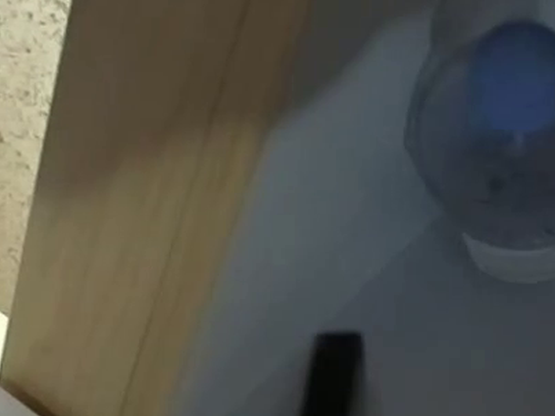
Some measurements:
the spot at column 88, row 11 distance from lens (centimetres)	29.2
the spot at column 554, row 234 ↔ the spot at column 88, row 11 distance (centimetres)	18.1
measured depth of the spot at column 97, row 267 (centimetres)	33.3
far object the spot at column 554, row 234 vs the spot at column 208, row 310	spot at column 554, row 234
